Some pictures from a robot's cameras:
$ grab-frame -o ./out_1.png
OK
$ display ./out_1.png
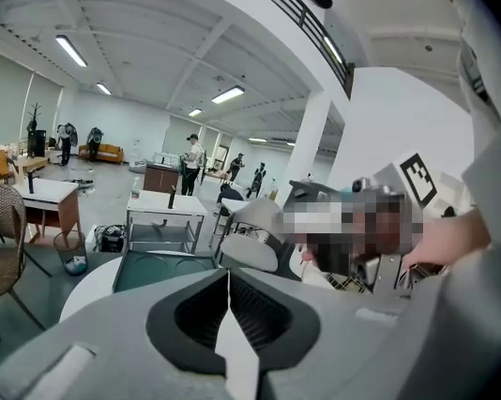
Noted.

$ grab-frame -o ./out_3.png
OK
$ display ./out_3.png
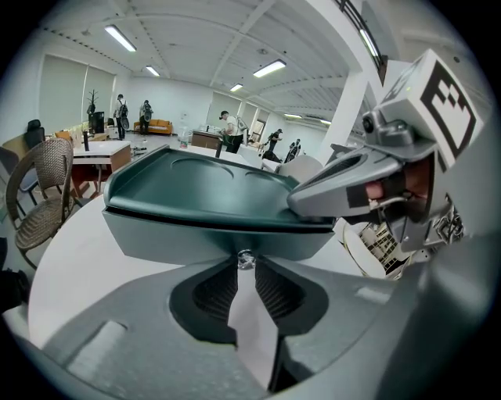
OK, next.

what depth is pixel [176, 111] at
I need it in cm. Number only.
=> 425
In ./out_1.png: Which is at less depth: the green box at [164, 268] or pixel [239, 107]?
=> green box at [164, 268]
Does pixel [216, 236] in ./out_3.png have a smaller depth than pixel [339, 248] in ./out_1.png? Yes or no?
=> yes
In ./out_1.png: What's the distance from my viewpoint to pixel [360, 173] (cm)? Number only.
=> 200
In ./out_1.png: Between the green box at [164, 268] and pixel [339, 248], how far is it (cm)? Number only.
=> 36
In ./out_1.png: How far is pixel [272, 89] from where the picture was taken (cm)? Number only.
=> 239
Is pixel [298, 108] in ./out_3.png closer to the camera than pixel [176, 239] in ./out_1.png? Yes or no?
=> no
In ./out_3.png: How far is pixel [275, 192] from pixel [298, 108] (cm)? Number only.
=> 602
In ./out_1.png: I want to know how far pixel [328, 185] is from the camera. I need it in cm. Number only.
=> 239
